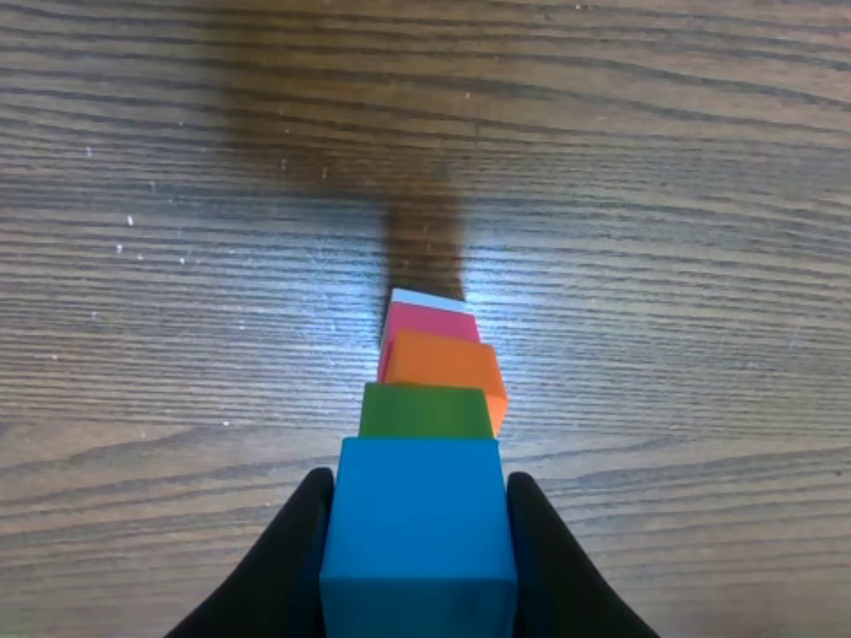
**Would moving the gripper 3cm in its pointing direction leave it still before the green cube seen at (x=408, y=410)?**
No.

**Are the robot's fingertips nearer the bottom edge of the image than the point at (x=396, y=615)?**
No.

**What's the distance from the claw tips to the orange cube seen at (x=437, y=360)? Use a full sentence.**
The orange cube seen at (x=437, y=360) is located 45mm from the end effector's fingertips.

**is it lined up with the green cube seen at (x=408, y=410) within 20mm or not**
Yes.

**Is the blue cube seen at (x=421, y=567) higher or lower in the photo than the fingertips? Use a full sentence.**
In the photo, the blue cube seen at (x=421, y=567) appears lower than the fingertips.

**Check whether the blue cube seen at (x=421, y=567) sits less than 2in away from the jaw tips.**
Yes.

